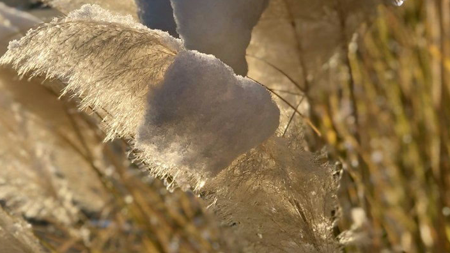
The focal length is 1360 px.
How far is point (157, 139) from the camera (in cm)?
106.0
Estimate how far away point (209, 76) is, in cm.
106.3
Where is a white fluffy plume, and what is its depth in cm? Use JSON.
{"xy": [150, 90], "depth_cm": 106.0}
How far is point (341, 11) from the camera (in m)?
1.41
